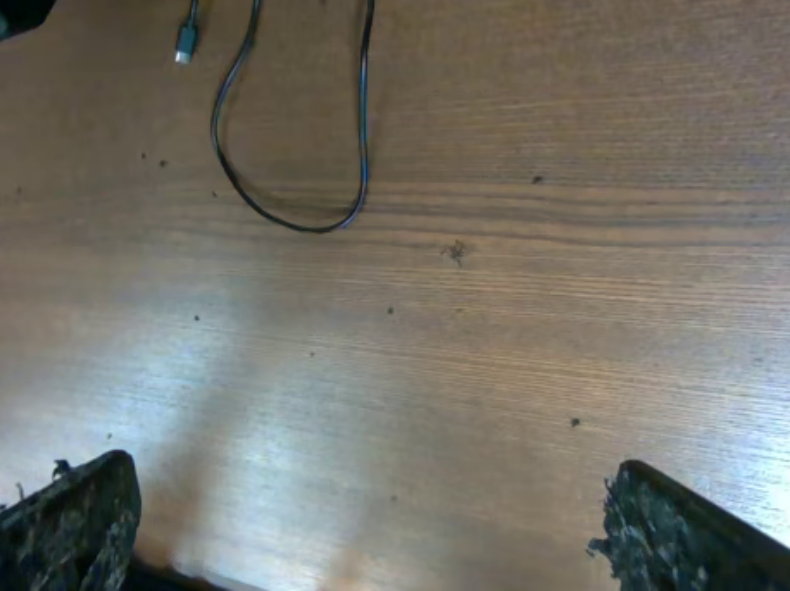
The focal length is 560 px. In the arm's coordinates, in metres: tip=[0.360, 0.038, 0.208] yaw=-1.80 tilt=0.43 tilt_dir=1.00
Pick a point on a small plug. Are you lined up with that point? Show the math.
Small plug: at (187, 33)
Where the gripper would land: (551, 237)
Offset right in the picture: about -0.219 m
Offset up in the picture: about 0.107 m
Picture right, in the arm's axes = (cos(yaw), sin(yaw)) = (cos(-1.80), sin(-1.80)) = (-0.227, -0.974)
Picture up, in the arm's axes = (-sin(yaw), cos(yaw)) = (0.974, -0.227)
Move = offset right * picture right + offset up * picture up = -0.219 * (-0.227, -0.974) + 0.107 * (0.974, -0.227) = (0.154, 0.189) m
New position = tip + move = (0.360, 0.038) + (0.154, 0.189) = (0.514, 0.227) m
Distance to move = sqrt(0.154^2 + 0.189^2) = 0.244 m
Lined up (within 0.02 m)? 0.244 >= 0.02, so no
